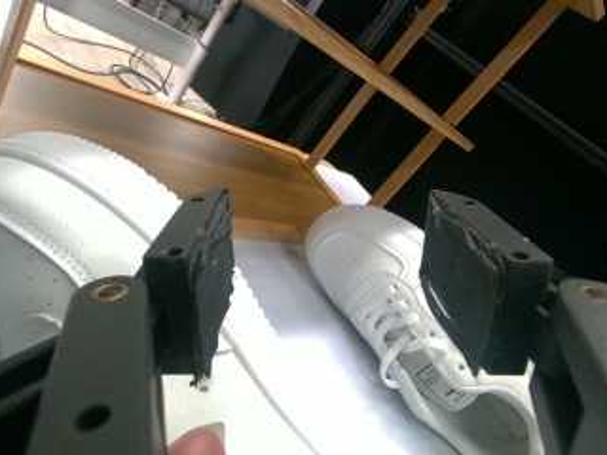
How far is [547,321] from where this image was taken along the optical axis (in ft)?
0.25

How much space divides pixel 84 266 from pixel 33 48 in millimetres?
2128

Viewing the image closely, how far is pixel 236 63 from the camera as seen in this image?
215.6 cm

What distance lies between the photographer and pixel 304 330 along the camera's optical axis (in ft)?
1.14

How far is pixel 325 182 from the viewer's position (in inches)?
25.54

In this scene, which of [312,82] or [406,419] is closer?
[406,419]

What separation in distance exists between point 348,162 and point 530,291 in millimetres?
1760

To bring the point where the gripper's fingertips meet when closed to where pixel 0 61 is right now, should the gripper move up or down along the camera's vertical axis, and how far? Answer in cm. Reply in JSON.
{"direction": "up", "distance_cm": 9.6}

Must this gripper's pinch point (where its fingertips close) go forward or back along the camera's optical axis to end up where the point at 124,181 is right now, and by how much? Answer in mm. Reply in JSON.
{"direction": "forward", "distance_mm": 48}

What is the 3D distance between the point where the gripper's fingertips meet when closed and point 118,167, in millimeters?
101

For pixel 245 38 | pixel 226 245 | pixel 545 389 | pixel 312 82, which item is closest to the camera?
pixel 545 389

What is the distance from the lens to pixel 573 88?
1207mm

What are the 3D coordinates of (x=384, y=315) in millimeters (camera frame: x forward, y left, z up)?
(347, -68, -74)

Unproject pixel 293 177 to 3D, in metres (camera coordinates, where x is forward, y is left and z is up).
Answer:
(0.592, 0.015, 0.072)

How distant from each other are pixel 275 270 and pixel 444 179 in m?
1.17

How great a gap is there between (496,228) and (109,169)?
0.14 metres

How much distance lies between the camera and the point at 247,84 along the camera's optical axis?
6.889ft

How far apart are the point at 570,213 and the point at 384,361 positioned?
3.619 feet

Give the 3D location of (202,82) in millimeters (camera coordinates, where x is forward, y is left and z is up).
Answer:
(2340, 578, 826)

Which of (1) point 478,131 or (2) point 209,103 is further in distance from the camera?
(2) point 209,103

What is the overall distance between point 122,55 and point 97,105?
225.0 centimetres

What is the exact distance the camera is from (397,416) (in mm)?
339

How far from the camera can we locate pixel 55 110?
35.2cm

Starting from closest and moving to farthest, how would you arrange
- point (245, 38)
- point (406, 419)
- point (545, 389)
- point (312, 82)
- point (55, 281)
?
1. point (545, 389)
2. point (55, 281)
3. point (406, 419)
4. point (312, 82)
5. point (245, 38)

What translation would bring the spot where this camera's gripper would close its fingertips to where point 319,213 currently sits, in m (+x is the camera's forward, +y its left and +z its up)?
(0.443, -0.012, 0.021)

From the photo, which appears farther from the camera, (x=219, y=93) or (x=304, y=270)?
(x=219, y=93)

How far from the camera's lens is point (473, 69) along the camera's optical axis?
1386 millimetres
